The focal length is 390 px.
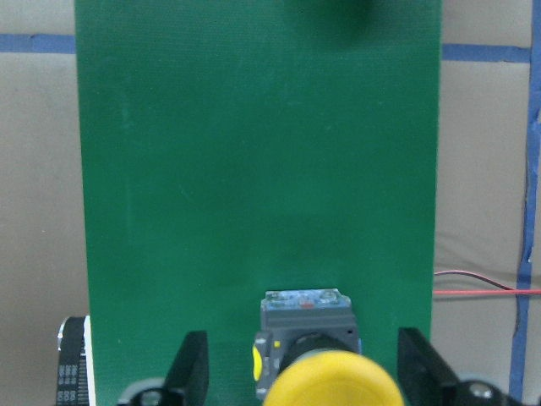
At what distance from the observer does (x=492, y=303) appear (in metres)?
0.257

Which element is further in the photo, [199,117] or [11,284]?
[11,284]

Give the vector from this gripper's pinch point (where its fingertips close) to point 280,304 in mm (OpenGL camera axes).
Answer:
(-8, 15, -5)

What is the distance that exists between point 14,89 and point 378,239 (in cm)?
21.5

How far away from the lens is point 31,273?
0.767 ft

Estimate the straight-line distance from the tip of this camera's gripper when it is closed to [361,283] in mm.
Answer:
37

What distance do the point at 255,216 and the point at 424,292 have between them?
0.082 meters

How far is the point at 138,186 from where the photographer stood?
161 millimetres

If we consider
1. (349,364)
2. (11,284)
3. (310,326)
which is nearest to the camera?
(349,364)

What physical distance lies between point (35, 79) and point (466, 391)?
25.1 cm

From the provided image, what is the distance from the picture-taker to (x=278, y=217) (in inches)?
6.60

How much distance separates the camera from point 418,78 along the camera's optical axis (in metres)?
0.165

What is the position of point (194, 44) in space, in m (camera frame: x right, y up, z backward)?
(-0.031, 0.064, -0.158)

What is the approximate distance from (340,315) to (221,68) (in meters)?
0.111

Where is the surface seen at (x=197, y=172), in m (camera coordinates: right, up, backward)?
(-0.031, 0.012, -0.163)

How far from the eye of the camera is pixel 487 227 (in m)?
0.252

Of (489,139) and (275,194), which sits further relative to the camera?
(489,139)

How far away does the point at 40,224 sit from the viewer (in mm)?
231

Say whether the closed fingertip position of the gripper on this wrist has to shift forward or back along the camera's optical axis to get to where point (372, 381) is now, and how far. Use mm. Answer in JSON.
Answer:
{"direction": "back", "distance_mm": 27}

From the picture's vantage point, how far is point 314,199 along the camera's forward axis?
6.61 inches

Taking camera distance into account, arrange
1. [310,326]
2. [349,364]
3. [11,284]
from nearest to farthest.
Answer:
[349,364], [310,326], [11,284]

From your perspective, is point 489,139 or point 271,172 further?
point 489,139

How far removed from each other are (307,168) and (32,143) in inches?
6.52

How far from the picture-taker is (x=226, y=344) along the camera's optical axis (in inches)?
6.77

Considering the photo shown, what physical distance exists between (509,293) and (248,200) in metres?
0.199

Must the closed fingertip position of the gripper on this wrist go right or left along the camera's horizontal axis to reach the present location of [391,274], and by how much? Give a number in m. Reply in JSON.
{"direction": "right", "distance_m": 0.041}

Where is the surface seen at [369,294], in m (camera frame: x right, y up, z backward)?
(0.043, -0.040, -0.173)
